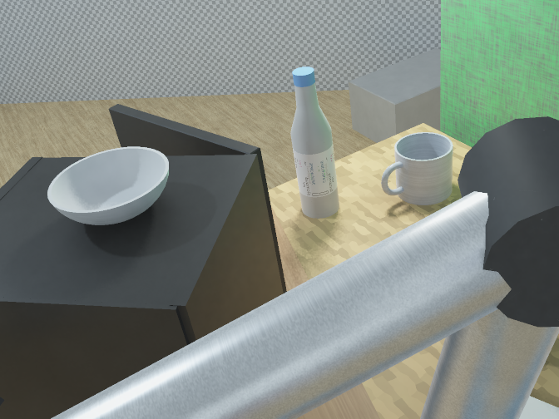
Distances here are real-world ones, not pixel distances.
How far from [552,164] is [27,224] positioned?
43.2cm

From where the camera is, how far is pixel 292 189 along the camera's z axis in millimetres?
1050

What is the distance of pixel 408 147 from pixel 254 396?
0.784 m

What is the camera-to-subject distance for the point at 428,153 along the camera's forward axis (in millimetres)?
999

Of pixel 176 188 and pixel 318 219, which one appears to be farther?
pixel 318 219

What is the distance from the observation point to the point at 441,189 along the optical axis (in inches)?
37.29

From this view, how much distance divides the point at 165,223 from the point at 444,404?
0.870ft

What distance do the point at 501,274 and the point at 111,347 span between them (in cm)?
30.6

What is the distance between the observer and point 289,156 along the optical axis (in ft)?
9.582

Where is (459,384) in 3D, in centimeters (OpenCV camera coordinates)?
(9.6, 9.3, 33.0)

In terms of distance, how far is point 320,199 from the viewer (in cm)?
95.0

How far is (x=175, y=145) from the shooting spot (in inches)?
26.17

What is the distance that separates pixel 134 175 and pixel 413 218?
501 mm

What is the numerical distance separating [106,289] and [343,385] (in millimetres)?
239

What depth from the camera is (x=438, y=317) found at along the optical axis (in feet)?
0.861

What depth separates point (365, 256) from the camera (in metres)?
0.278

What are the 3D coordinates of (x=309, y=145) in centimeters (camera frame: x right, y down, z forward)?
(4.2, -9.3, 89.7)

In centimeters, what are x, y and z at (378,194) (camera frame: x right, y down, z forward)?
(15.8, -2.5, 100.2)

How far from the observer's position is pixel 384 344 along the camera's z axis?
0.859 feet
